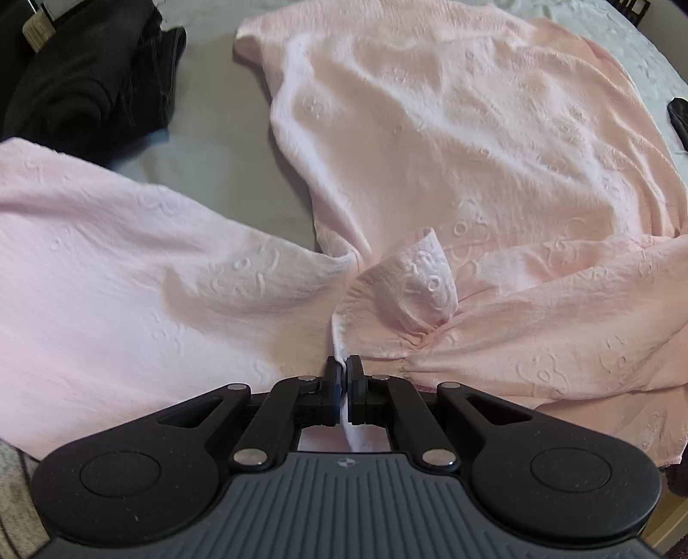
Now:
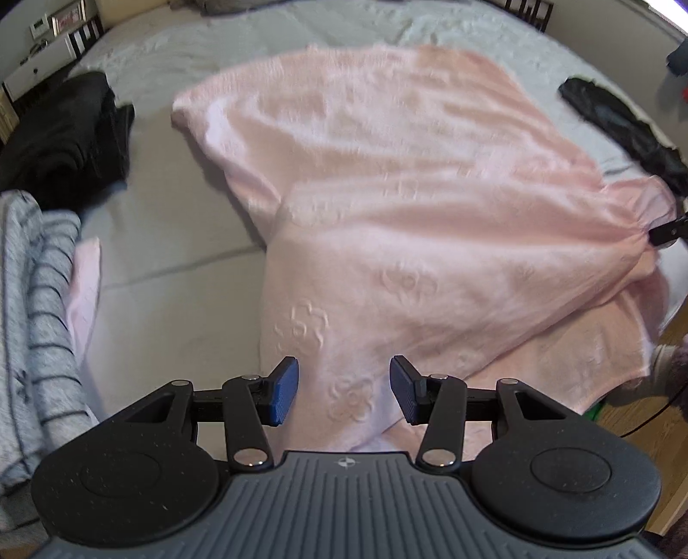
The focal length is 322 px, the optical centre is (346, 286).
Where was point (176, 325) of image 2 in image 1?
hidden
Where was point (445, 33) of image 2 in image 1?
[557, 9]
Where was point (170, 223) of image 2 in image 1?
[224, 198]
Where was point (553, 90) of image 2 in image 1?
[664, 110]
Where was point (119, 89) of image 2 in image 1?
[168, 10]
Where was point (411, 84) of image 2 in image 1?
[536, 64]
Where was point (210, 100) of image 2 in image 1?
[287, 34]
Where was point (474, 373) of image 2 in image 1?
hidden
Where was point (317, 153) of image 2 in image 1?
[436, 140]
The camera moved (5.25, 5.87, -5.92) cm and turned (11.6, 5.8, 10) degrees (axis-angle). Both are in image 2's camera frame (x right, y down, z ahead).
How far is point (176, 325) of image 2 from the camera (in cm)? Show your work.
Same point in image 1: hidden, so can't triangulate
Depth by eye ≈ 22.8 cm
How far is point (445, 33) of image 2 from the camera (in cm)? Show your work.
Same point in image 1: (557, 9)
Lens distortion: too large to triangulate
Depth by eye ≈ 55.6 cm
